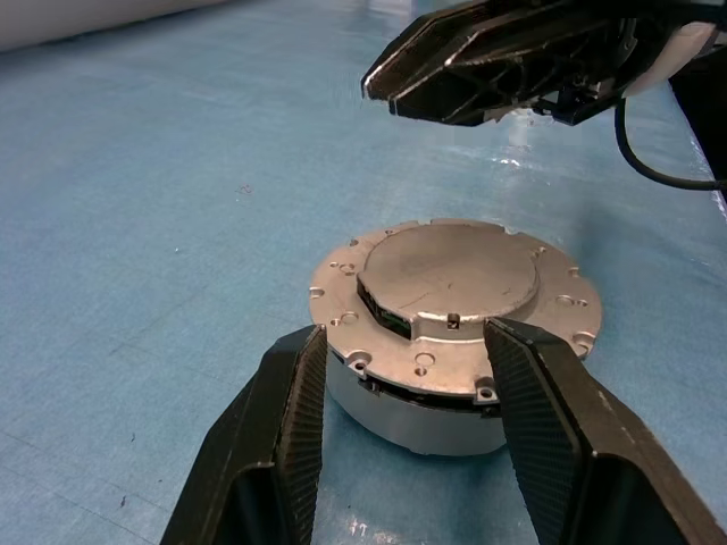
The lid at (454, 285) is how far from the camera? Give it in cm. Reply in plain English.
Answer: Relative to the camera, the lid at (454, 285) sits at a depth of 14 centimeters.
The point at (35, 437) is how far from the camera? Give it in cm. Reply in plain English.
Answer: Relative to the camera, the point at (35, 437) sits at a depth of 14 centimeters.
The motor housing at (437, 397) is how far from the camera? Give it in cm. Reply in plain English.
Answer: Relative to the camera, the motor housing at (437, 397) sits at a depth of 12 centimeters.
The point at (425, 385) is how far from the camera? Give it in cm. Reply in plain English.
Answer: Relative to the camera, the point at (425, 385) sits at a depth of 12 centimeters.
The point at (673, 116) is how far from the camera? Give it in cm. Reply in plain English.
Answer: Relative to the camera, the point at (673, 116) sits at a depth of 39 centimeters.
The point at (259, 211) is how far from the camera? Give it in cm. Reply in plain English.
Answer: Relative to the camera, the point at (259, 211) sits at a depth of 25 centimeters.
